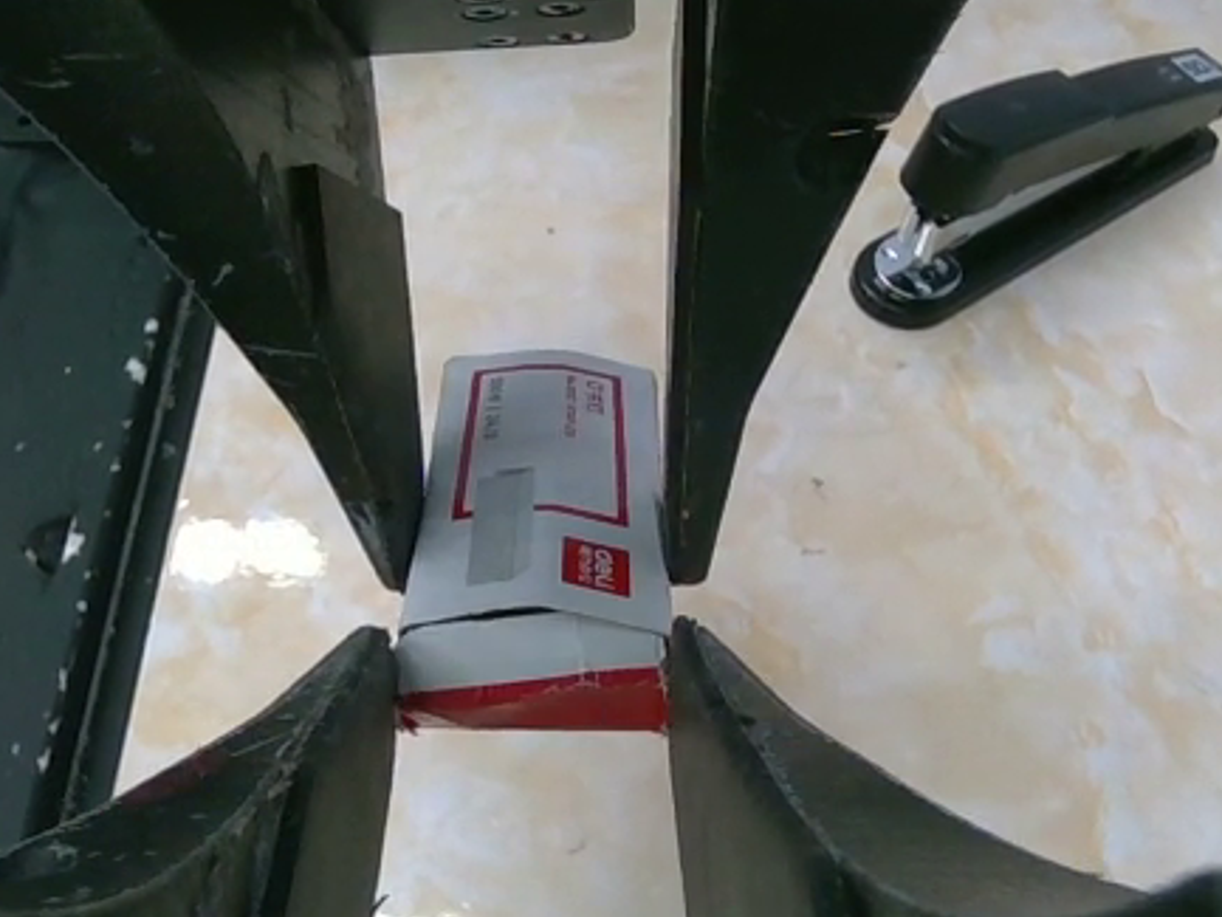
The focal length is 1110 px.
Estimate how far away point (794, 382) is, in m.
0.356
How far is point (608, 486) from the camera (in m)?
0.170
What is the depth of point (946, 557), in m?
0.325
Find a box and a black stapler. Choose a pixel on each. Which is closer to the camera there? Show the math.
Box: pixel (534, 627), depth ≈ 14.9 cm
Black stapler: pixel (1028, 162), depth ≈ 32.3 cm
Compare the depths: 14.9 < 32.3
Answer: box
